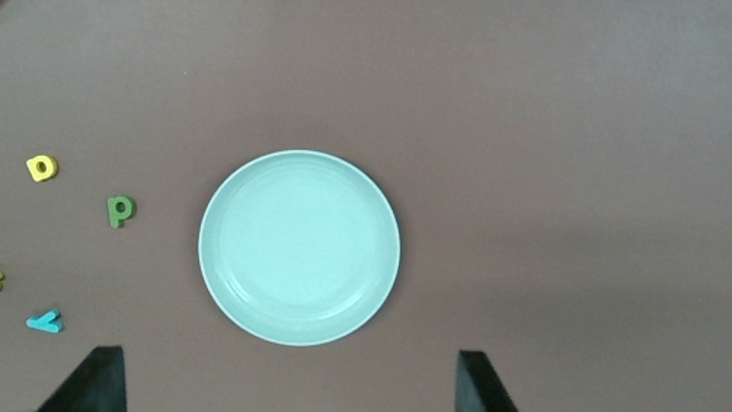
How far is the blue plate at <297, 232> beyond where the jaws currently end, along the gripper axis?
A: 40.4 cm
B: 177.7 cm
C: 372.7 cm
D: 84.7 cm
A
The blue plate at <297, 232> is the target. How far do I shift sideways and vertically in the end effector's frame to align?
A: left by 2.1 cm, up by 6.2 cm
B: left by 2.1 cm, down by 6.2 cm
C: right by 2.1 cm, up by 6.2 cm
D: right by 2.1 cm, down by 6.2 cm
B
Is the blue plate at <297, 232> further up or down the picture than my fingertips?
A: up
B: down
A
